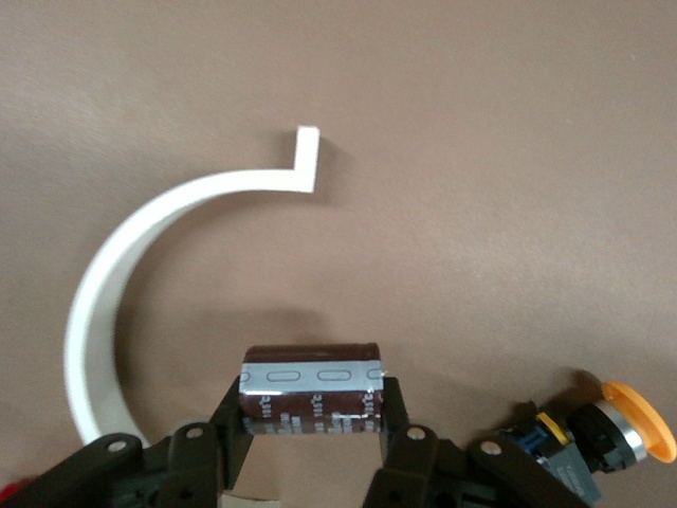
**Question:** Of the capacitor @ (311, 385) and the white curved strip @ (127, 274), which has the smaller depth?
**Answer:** the capacitor

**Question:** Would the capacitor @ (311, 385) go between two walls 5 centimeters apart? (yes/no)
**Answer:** yes

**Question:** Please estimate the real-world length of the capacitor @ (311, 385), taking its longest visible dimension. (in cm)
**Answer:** about 4.7 centimeters

